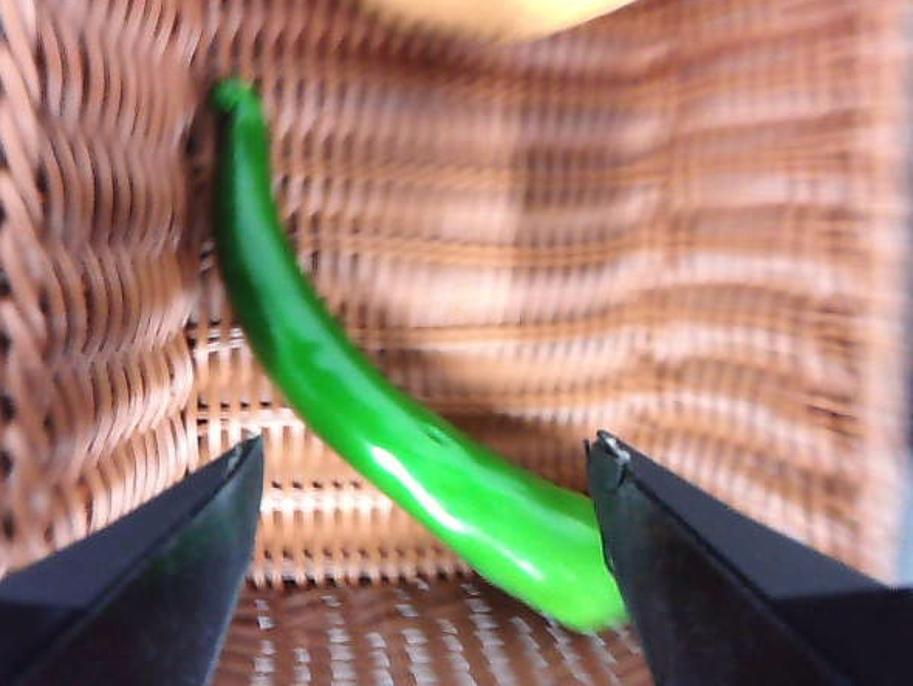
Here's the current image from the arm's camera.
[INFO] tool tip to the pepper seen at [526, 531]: 0.06 metres
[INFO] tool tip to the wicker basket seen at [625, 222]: 0.12 metres
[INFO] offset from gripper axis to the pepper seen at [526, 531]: 0.02 metres right, 0.04 metres down
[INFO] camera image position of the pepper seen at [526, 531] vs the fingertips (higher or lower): lower
